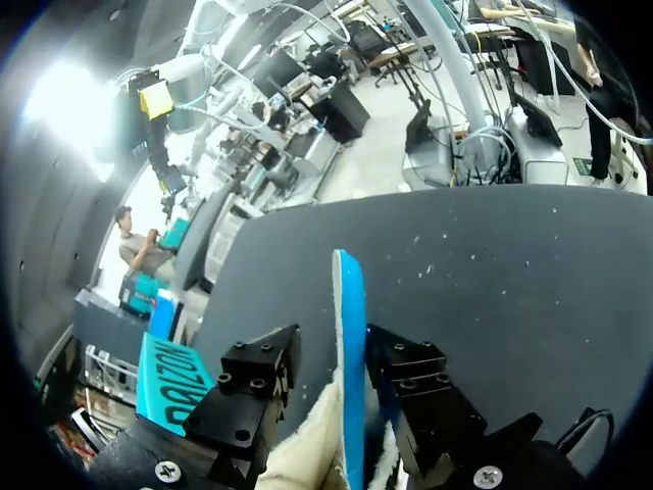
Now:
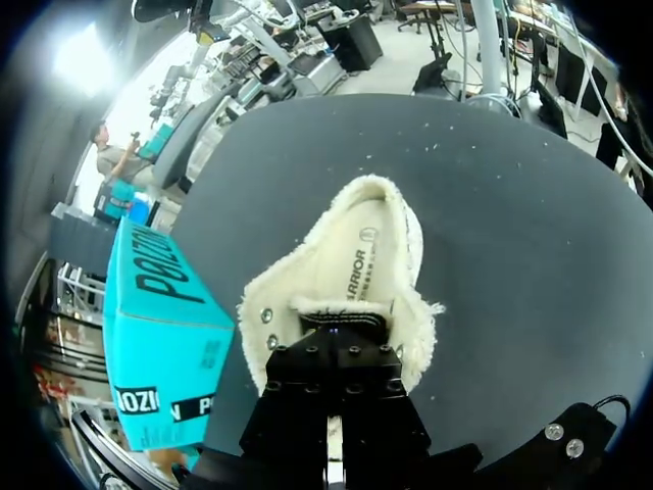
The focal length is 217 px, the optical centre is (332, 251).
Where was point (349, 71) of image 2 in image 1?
[343, 143]
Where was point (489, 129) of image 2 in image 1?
[488, 221]
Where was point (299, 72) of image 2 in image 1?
[296, 155]
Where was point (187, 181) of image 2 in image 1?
[207, 282]
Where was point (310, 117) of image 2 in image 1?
[302, 239]
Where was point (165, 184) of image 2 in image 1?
[186, 285]
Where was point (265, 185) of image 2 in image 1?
[270, 321]
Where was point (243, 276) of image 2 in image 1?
hidden
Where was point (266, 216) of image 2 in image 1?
hidden
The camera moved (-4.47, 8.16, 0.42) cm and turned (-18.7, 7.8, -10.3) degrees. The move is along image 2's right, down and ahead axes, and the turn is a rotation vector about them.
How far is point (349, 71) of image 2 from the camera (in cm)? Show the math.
Match in image 1: (343, 143)
Lens distortion: too large to triangulate
Depth ≈ 159.0 cm
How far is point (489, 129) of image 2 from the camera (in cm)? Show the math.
Match in image 1: (488, 221)
Lens distortion: too large to triangulate
Depth ≈ 16.8 cm
